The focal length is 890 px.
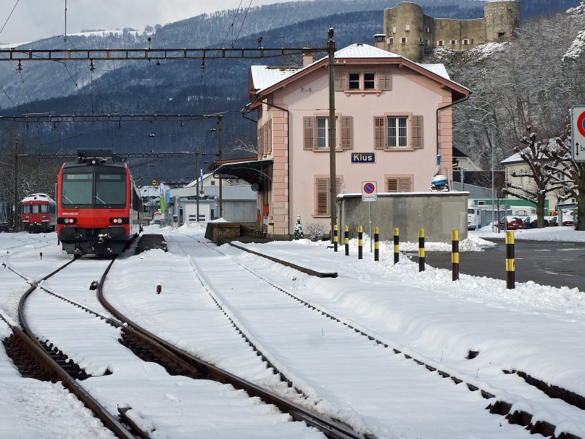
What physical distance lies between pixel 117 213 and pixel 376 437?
25.5m

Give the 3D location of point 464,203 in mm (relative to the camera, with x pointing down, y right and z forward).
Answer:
(-544, 5814, 30374)

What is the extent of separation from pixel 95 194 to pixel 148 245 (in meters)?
8.01

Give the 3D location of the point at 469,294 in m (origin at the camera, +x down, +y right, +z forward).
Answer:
(1.24, 2.93, 14.90)

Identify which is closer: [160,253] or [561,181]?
[160,253]

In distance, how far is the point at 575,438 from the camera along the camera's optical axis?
232 inches

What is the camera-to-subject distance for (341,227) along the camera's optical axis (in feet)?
112

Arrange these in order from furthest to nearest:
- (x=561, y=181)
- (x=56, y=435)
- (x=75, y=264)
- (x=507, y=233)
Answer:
(x=561, y=181)
(x=75, y=264)
(x=507, y=233)
(x=56, y=435)

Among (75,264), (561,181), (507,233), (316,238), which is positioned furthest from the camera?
(561,181)

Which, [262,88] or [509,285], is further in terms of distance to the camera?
[262,88]

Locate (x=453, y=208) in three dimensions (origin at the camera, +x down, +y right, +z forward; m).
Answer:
(-0.38, 5.50, 30.66)

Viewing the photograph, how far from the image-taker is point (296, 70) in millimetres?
50165

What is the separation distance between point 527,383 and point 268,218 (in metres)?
39.8

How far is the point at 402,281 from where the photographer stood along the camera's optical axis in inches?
705

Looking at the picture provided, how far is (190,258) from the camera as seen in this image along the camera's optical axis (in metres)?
29.8

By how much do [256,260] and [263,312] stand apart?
44.7ft

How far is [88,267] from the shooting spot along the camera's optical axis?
1046 inches

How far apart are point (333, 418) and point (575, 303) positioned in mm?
7336

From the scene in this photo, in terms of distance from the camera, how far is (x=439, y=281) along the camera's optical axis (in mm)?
17231

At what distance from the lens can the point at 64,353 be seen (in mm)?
10225

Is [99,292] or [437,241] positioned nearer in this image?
[99,292]

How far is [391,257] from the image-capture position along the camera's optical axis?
24435 millimetres

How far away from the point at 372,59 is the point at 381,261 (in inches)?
934
